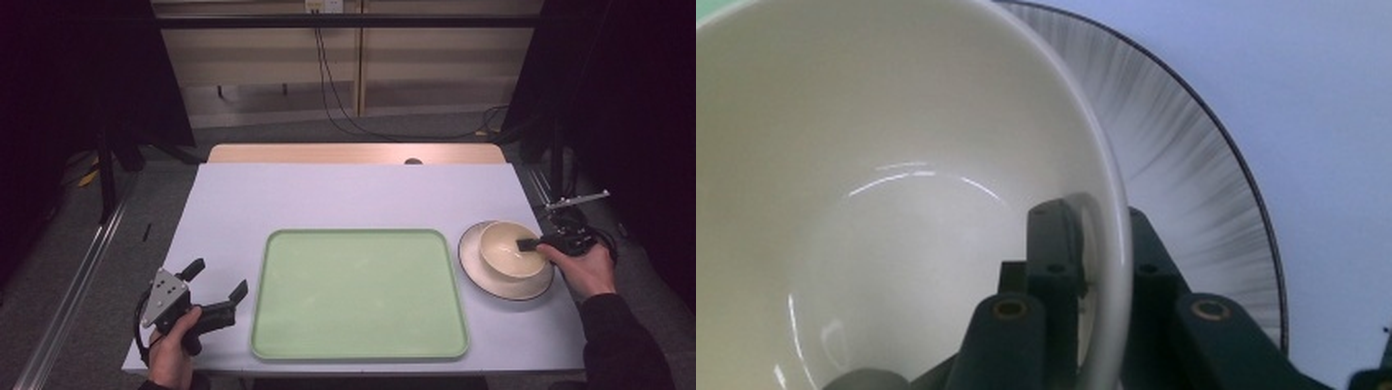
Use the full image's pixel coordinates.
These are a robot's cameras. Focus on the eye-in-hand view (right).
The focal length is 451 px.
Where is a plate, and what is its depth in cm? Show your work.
Position in the image: (1194, 139)
Opposite edges: (1079, 16), (1288, 335)
Apparent size = sqrt((1288 - 1079)^2 + (335 - 16)^2) = 381 px
True size: about 11.2 cm
Depth = focal length * true size / apparent size = 451 * 11.2 / 381 = 13.3 cm
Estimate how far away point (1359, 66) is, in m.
0.143
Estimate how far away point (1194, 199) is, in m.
0.135
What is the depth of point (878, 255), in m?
0.142
